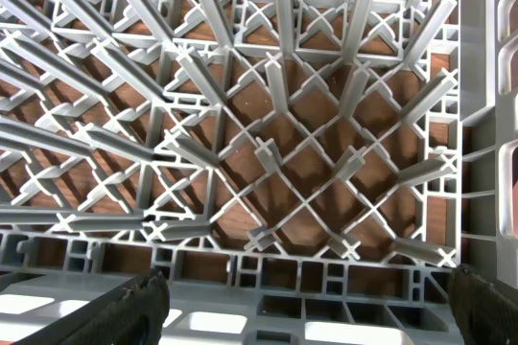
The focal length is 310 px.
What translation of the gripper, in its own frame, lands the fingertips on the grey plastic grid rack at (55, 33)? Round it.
The TCP reaches the grey plastic grid rack at (55, 33) after a tool-frame translation of 22 cm left, 6 cm up and 23 cm forward.
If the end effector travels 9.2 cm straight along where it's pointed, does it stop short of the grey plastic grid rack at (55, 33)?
yes
